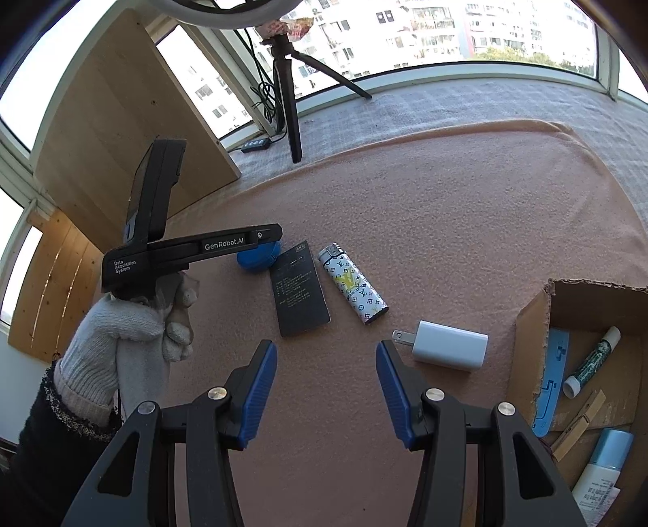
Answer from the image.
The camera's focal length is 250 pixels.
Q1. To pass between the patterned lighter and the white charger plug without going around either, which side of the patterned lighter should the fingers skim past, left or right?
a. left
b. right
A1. b

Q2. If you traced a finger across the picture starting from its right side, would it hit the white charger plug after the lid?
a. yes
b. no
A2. b

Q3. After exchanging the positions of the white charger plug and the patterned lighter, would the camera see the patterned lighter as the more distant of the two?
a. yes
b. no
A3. b

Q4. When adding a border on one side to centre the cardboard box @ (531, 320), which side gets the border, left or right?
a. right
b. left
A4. a

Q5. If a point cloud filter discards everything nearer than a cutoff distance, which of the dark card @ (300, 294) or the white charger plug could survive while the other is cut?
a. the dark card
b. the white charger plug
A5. a

